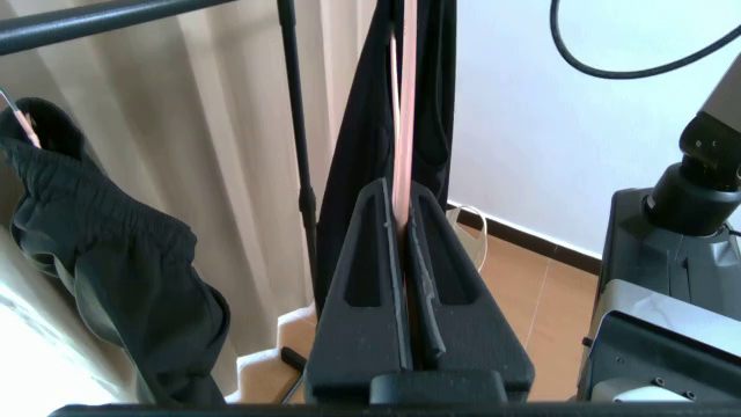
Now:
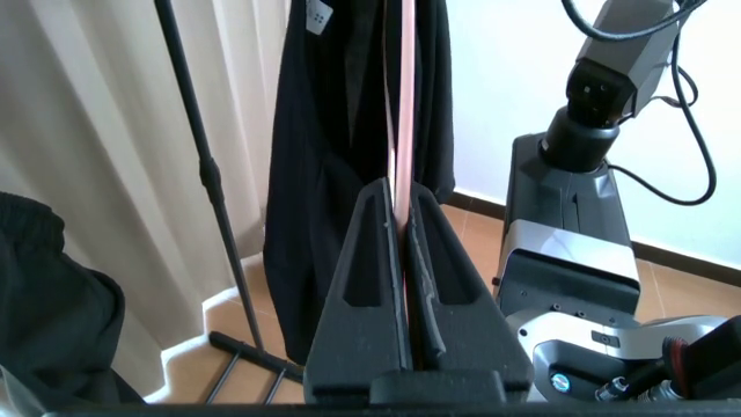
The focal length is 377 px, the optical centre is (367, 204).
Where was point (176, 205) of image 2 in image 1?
[269, 225]
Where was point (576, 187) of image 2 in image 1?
[687, 251]
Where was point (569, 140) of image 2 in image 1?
[680, 199]
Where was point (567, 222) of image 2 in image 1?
[676, 290]
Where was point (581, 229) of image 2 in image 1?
[693, 300]
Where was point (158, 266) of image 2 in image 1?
[246, 279]
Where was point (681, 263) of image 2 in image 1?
out of view
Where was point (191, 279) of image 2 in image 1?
[272, 294]
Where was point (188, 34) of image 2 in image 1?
[300, 75]
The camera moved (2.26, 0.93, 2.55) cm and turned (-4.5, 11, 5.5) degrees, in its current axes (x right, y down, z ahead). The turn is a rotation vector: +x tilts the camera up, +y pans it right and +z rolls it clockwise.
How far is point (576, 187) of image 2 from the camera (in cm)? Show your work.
In image 1: (687, 251)
Lens distortion: small
Corrected for the turn = (687, 251) rotated by (4.5, -11, -5.5) degrees = (579, 193)
Shift in y = 193 - 187 = 6 px, too small to triangulate
Estimated depth ≈ 51.8 cm
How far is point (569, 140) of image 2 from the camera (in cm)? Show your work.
In image 1: (680, 199)
Lens distortion: small
Corrected for the turn = (680, 199) rotated by (4.5, -11, -5.5) degrees = (572, 148)
Shift in y = 148 - 140 = 8 px, too small to triangulate
Estimated depth ≈ 50.9 cm
